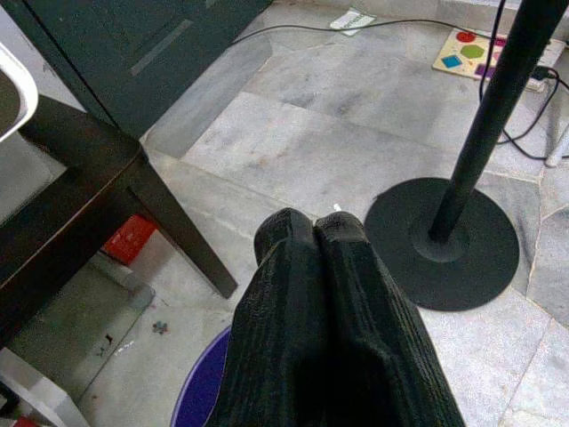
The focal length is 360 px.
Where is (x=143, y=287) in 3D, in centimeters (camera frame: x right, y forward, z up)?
(-29.4, 76.5, -15.4)

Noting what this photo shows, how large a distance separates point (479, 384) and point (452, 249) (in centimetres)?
23.6

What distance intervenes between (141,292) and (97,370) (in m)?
0.163

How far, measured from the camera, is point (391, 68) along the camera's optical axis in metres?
1.002

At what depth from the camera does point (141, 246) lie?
834mm

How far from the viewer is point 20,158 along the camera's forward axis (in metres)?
0.358

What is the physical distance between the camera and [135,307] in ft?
2.464

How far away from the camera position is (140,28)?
896 mm

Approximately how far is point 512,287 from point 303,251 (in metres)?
0.736

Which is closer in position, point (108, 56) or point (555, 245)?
point (555, 245)

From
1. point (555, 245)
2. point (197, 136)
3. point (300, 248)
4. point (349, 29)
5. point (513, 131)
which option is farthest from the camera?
point (349, 29)

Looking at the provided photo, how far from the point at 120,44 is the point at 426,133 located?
30.30 inches

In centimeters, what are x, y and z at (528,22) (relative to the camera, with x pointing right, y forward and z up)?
(23.9, 35.0, 18.7)

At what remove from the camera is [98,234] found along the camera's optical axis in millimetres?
406

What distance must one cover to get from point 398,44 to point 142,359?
1046 millimetres

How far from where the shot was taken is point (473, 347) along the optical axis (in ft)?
2.062

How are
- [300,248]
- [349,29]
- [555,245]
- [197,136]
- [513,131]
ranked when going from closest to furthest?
[300,248], [555,245], [513,131], [197,136], [349,29]

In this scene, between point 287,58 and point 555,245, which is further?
point 287,58

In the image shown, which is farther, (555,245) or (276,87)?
(276,87)

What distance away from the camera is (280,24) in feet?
3.869

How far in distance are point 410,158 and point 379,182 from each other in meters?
0.099

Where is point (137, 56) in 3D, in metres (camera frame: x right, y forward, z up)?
(-0.371, 0.918, 0.403)

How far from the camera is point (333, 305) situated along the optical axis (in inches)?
2.58
